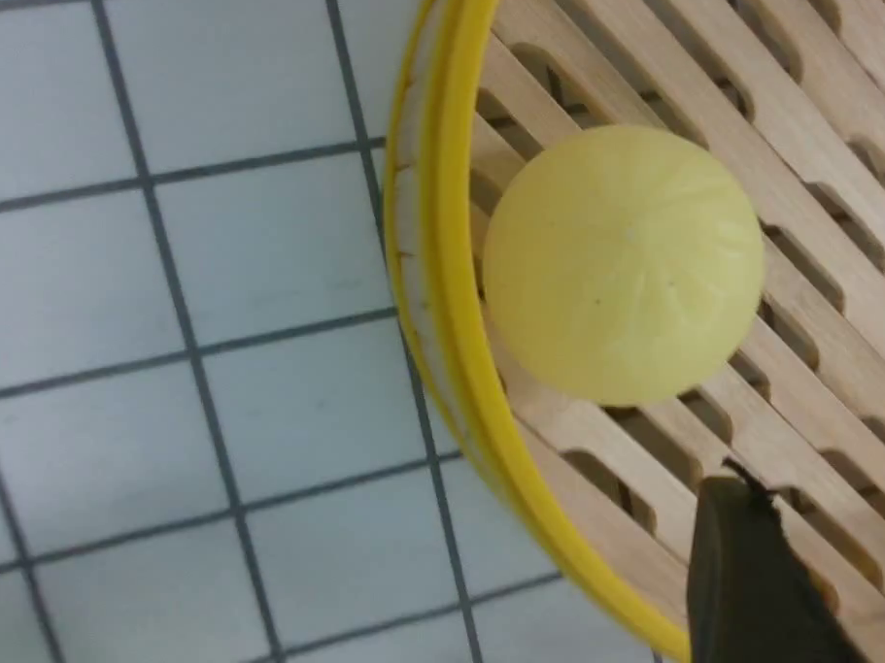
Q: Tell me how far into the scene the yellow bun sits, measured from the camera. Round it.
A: 0.16 m
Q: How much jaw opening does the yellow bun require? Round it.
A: 0.05 m
